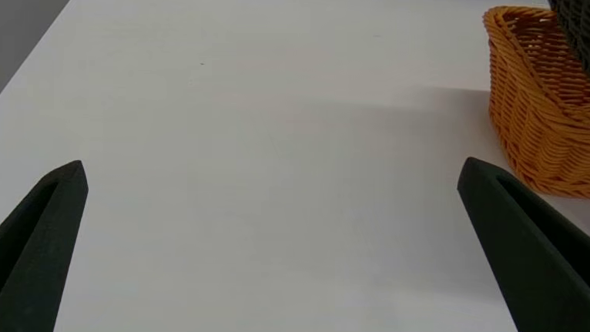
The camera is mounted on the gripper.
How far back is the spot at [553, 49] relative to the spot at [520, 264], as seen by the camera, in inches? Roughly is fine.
16 inches.

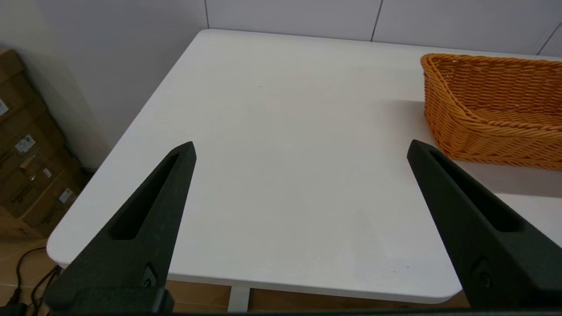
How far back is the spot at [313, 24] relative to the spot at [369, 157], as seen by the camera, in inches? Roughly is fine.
10 inches.

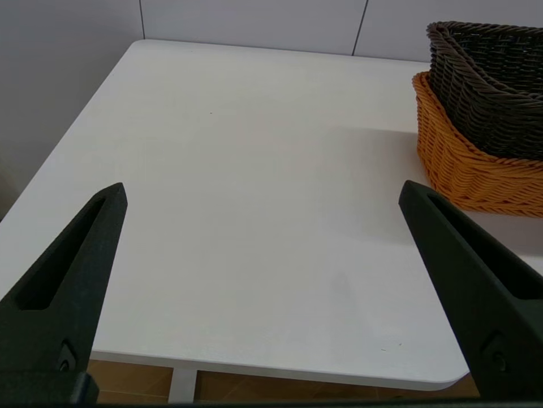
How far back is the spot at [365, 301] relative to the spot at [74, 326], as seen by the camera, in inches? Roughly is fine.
10 inches.

